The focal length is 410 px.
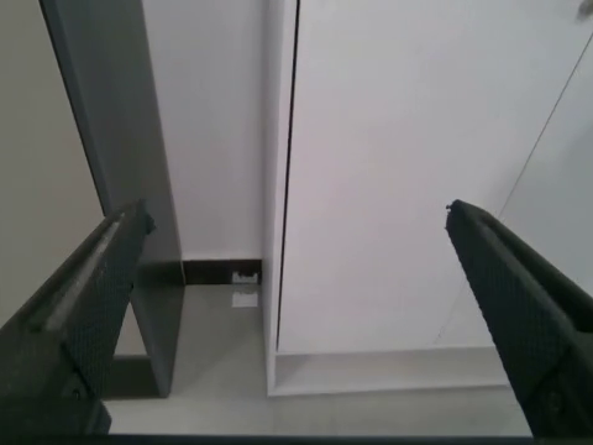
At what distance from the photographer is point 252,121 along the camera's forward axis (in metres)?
0.569

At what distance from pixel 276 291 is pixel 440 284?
0.670 feet

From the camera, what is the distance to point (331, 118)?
34.3 cm

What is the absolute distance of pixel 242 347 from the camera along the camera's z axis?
27.14 inches

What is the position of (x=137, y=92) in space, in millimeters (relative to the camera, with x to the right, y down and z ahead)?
(-181, -148, 450)

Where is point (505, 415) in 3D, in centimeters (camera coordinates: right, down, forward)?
(33.6, 31.2, 66.7)

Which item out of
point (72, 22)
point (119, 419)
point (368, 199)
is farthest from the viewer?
point (119, 419)

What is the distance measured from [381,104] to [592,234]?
31.6 centimetres

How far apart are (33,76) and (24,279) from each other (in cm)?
23.7

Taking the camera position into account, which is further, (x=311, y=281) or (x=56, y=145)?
(x=311, y=281)

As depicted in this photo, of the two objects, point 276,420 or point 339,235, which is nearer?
point 339,235

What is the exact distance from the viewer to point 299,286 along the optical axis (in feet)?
1.574

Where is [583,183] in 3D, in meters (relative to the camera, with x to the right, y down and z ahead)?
(0.288, -0.039, 0.425)

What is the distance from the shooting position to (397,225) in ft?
1.429

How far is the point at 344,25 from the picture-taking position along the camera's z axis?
11.58 inches

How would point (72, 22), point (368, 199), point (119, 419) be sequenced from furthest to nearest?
point (119, 419) > point (368, 199) > point (72, 22)

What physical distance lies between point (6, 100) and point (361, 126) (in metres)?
0.283

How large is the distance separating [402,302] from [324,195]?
211 millimetres

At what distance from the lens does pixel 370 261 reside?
467 millimetres

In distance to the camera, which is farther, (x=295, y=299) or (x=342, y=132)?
(x=295, y=299)

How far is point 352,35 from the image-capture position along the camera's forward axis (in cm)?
30.0

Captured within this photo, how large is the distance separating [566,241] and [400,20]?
0.341m

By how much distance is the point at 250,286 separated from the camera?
0.776 meters
